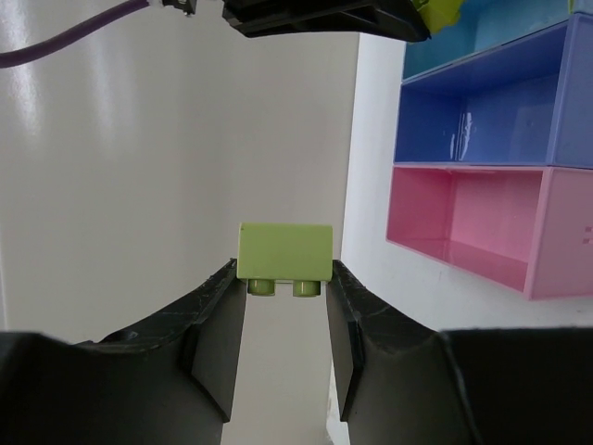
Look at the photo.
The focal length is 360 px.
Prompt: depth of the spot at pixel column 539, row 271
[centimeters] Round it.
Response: 21 cm.

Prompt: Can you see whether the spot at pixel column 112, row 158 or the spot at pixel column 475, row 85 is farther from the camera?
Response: The spot at pixel column 112, row 158.

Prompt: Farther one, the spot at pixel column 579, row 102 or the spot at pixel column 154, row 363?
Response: The spot at pixel column 579, row 102.

